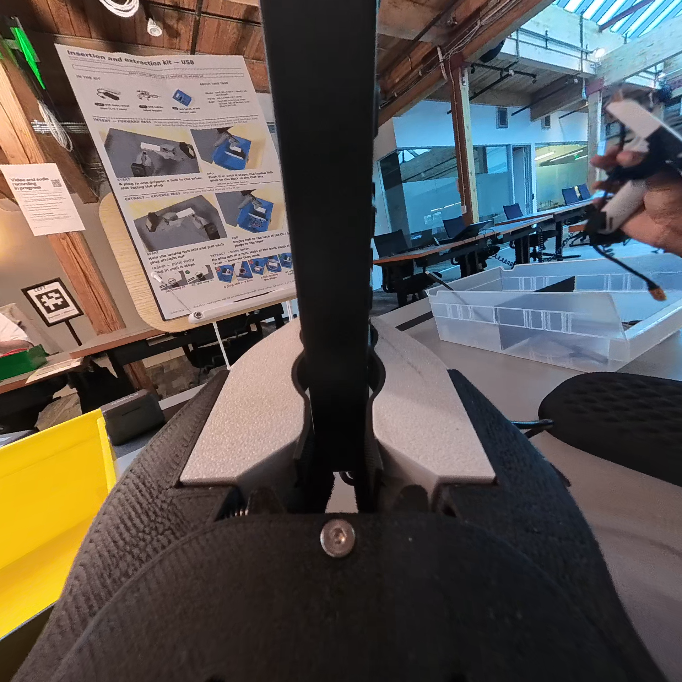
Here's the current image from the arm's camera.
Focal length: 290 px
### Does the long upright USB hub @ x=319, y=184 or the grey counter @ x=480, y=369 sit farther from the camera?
the grey counter

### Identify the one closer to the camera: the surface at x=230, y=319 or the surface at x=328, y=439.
the surface at x=328, y=439

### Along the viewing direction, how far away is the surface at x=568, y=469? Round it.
0.23m

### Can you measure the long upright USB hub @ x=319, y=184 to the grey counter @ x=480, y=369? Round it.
0.41m

